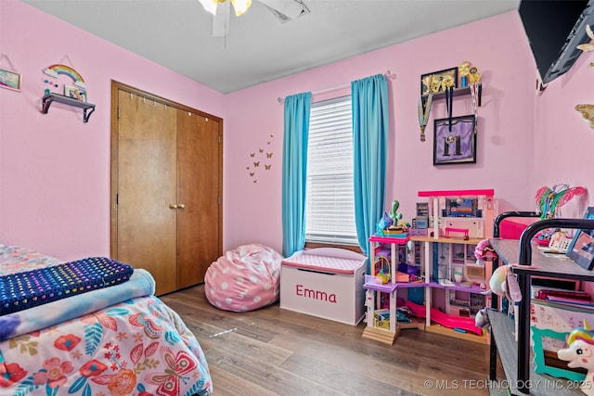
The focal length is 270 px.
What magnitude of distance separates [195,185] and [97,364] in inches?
102

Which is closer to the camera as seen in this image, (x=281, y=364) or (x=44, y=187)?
(x=281, y=364)

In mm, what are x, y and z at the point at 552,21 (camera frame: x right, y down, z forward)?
(1130, -779, 1201)

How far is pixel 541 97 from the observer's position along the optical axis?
5.98 ft

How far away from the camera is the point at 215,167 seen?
11.6 ft

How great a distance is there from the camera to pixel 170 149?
2988mm

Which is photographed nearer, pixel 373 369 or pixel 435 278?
pixel 373 369

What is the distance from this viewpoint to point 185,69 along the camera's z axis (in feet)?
9.91

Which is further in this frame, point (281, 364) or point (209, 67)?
point (209, 67)

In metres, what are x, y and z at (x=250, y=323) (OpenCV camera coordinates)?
(-0.39, 1.05, 2.28)

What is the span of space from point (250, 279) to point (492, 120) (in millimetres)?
2462

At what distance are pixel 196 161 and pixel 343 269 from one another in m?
2.15

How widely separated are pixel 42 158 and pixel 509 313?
320 centimetres

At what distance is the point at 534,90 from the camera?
2.01m

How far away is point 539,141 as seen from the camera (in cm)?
184

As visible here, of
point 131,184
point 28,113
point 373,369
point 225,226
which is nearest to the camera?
point 373,369

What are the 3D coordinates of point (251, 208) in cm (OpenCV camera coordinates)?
(-58, 13, 345)

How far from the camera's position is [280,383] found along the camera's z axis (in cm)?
152

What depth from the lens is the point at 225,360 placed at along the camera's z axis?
68.5 inches

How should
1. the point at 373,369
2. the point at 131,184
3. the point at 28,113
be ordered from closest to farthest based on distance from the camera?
the point at 373,369
the point at 28,113
the point at 131,184

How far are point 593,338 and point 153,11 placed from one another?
2.97 m

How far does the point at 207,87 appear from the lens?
3.46 meters

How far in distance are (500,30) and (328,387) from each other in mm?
2803
